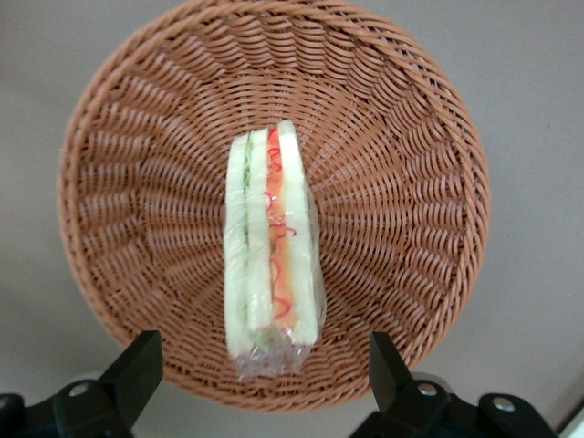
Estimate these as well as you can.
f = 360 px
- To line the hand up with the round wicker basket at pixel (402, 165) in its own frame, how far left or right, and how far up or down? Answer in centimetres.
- Shift 9.5 cm right and 7.8 cm up.
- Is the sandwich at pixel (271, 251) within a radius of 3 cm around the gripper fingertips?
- no
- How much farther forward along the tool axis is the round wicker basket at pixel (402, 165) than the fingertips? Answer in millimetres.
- Close to 118 mm.
